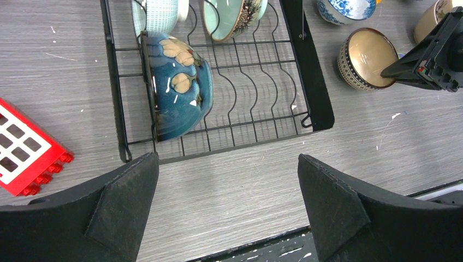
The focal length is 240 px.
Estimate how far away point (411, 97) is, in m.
0.490
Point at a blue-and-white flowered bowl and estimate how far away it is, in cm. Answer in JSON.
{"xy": [341, 12], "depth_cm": 39.8}
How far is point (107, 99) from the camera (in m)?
0.318
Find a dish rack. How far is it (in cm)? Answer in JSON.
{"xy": [272, 106], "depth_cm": 36.8}
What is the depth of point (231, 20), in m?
0.348
